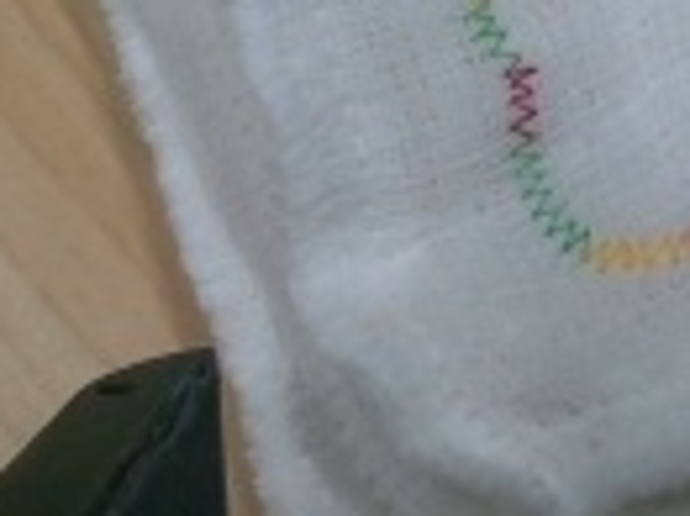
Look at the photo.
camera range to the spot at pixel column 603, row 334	12.4cm.
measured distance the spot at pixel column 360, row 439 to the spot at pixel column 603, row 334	2.9cm.
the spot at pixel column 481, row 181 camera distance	13.1cm.
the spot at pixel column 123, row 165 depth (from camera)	14.8cm.
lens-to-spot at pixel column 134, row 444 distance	7.9cm.
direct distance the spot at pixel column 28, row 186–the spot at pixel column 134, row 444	7.4cm.
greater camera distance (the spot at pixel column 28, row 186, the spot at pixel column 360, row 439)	The spot at pixel column 28, row 186.
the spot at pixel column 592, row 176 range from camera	13.0cm.
